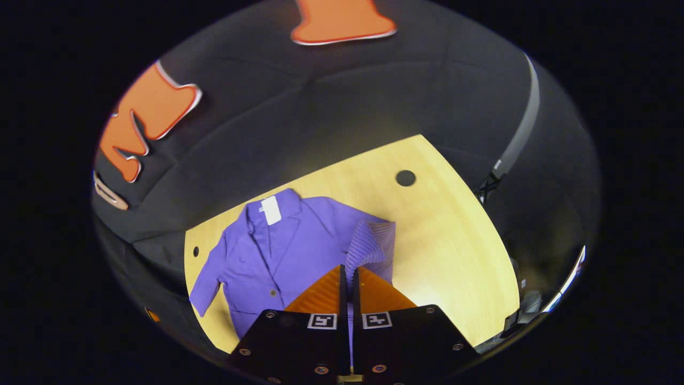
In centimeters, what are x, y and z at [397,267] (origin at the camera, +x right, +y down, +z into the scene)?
(11.2, 16.2, 30.9)

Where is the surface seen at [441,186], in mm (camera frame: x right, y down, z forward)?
(255, -30, 388)

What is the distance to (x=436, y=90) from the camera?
272 millimetres

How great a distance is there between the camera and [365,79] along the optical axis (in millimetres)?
230

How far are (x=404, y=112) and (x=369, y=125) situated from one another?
9.5 cm

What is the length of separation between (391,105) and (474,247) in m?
0.400

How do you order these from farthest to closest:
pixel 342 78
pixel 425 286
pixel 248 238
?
1. pixel 248 238
2. pixel 425 286
3. pixel 342 78

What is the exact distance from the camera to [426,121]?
0.393 meters

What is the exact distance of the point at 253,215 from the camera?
18.59 inches

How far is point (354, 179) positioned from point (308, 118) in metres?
0.229

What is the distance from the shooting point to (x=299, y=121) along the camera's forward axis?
288mm

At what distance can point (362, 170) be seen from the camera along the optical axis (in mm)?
475

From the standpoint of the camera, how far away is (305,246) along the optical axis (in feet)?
1.226

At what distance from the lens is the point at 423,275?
284mm

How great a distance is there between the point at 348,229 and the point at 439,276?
23.7cm

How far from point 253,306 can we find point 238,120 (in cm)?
47.3

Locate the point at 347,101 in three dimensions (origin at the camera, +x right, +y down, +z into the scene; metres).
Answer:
(0.008, -0.204, 0.274)

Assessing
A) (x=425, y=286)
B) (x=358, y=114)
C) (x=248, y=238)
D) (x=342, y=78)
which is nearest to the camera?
(x=342, y=78)

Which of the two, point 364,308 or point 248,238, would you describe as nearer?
point 364,308

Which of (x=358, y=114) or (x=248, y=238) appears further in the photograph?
(x=248, y=238)

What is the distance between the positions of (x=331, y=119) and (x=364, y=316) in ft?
1.149

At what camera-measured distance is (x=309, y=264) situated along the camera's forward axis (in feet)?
1.116
